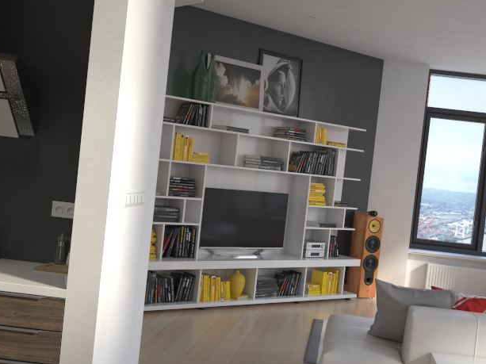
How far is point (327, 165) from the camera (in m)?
8.20
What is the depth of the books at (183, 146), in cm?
690.3
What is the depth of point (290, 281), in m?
7.88
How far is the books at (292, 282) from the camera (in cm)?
795.7
